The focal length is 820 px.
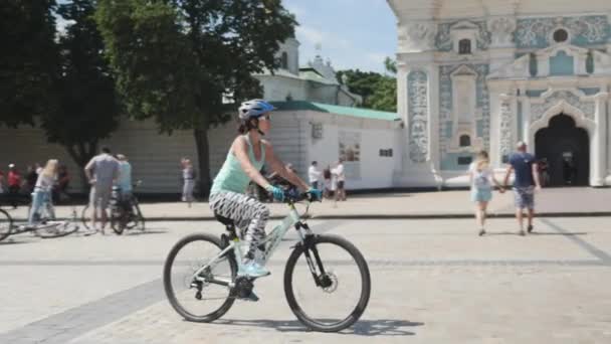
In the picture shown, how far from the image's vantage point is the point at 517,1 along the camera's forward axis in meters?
40.5

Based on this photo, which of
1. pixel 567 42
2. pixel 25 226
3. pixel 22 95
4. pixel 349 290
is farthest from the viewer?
pixel 567 42

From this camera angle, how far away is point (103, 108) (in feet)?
118

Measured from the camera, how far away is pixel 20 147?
134 feet

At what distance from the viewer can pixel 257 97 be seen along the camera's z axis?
35.9 meters

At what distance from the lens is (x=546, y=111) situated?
40.2 meters

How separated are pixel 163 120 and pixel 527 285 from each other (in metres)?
25.6

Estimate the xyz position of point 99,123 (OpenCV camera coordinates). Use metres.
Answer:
(-9.15, -2.17, 36.31)

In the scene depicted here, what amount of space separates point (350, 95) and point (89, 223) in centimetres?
5670

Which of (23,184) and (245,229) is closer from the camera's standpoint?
(245,229)

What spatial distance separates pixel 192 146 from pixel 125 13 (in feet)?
26.9

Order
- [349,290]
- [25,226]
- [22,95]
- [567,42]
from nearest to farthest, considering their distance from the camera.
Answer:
[349,290], [25,226], [22,95], [567,42]

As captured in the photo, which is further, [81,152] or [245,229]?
[81,152]

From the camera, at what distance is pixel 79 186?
40000 millimetres

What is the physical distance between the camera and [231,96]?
3538 centimetres

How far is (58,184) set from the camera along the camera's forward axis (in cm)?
3312

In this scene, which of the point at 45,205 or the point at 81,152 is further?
the point at 81,152

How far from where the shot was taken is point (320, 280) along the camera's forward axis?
6859mm

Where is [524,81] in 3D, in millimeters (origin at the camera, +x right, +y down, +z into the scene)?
(10734, -4417, 40031)

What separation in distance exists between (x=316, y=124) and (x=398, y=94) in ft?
26.5

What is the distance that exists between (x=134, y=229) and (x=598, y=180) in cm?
2696

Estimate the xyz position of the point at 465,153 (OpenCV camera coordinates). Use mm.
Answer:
(8246, -956, 41938)

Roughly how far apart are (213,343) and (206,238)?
1.19 meters
